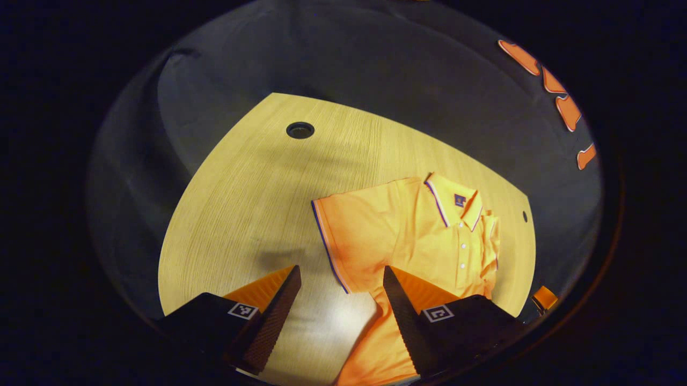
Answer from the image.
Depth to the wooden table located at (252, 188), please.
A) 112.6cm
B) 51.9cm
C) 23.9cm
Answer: C
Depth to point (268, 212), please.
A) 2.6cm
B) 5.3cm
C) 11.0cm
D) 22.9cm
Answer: D
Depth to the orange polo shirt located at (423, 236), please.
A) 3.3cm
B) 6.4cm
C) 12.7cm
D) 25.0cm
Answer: D
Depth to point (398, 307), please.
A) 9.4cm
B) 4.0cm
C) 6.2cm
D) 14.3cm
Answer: A
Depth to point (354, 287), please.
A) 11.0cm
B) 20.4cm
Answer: B
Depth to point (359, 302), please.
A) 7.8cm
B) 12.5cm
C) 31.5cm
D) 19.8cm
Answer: D
